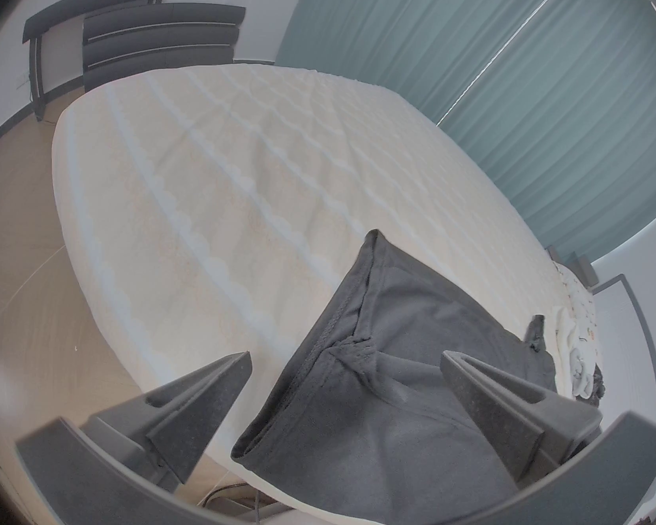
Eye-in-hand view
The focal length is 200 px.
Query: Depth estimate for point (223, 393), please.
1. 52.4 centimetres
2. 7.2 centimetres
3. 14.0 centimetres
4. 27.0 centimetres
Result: 2
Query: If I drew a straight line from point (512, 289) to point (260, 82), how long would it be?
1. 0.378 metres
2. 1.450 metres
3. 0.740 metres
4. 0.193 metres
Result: 3
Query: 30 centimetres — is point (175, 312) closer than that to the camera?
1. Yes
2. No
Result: 1
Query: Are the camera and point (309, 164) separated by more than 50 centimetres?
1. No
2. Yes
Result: 1
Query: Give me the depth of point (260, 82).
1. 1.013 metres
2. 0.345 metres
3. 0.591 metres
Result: 2
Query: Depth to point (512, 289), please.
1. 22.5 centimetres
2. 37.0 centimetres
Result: 2
